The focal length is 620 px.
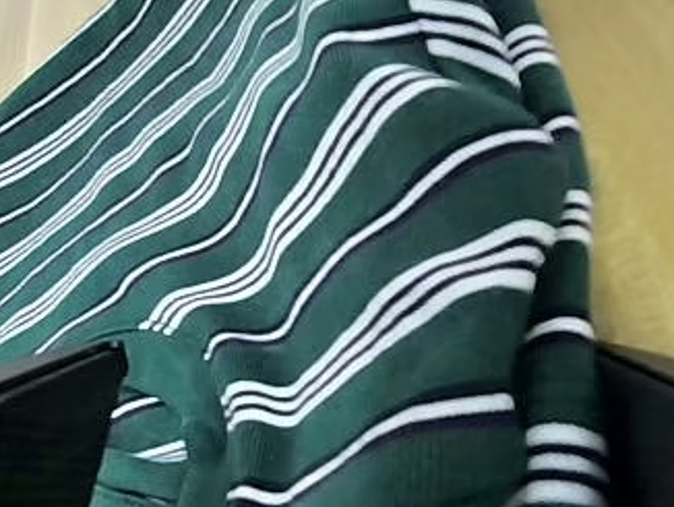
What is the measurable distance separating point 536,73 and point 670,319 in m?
0.053

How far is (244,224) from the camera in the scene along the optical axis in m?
0.149

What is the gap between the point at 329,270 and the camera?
11.8cm

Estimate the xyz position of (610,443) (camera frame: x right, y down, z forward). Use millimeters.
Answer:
(39, 27, 89)

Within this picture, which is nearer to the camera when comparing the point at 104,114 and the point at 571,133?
the point at 571,133

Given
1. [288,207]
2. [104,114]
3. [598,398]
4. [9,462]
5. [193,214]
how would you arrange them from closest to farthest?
1. [9,462]
2. [598,398]
3. [288,207]
4. [193,214]
5. [104,114]

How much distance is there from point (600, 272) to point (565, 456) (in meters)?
0.035

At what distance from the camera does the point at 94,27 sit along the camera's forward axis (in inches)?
10.17

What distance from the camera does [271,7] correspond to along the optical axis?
0.606 ft

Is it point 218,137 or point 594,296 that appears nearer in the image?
point 594,296

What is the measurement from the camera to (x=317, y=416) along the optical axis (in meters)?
0.108

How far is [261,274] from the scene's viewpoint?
0.137 metres

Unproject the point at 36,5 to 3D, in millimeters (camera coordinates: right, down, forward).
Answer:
(-166, -137, 353)

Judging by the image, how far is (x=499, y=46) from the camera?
0.390 feet

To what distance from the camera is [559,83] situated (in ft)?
0.397

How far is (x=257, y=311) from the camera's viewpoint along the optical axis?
13.4 cm

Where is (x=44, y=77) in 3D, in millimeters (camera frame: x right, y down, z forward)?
(-127, -76, 275)

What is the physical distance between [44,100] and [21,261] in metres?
0.076

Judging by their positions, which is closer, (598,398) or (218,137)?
(598,398)

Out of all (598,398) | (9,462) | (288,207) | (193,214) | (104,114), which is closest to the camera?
(9,462)

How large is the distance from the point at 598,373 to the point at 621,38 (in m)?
0.068

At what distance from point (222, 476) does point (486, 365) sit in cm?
6.4

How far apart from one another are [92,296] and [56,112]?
116mm
